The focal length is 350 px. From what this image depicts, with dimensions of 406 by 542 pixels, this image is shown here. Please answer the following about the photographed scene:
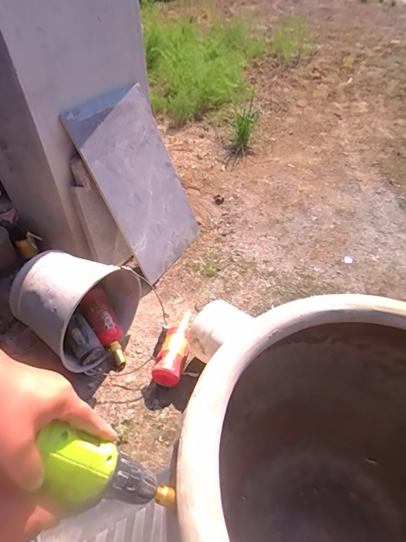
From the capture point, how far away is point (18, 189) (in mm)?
1142

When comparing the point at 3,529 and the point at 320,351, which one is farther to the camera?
the point at 320,351

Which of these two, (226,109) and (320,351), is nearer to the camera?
(320,351)

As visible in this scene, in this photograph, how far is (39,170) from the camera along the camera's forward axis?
102.4 centimetres

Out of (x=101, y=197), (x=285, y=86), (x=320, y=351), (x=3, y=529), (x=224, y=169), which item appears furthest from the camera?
(x=285, y=86)

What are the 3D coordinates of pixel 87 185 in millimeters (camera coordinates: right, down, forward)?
(-356, -260, 1081)

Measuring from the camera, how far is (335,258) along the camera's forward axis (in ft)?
4.209

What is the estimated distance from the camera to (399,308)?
55.0 cm

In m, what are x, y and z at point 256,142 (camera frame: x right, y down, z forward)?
(0.297, -0.707, 1.943)

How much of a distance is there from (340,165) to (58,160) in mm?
1313

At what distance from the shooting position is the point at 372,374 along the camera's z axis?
710 mm

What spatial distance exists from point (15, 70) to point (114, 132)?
12.88 inches

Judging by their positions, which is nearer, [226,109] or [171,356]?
[171,356]

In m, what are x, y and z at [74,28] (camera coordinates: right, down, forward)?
(-0.344, -0.647, 0.944)

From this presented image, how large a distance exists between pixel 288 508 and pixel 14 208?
3.853ft

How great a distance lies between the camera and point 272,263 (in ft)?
4.234

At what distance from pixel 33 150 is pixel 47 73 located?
20.1 centimetres

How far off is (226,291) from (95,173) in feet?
1.849

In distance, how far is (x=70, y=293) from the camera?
880 millimetres

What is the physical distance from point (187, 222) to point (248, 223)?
0.862ft

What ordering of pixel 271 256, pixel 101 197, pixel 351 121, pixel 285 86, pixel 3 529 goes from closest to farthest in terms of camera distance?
pixel 3 529 → pixel 101 197 → pixel 271 256 → pixel 351 121 → pixel 285 86

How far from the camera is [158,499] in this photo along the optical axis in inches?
15.44

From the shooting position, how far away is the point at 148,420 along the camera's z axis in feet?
2.952
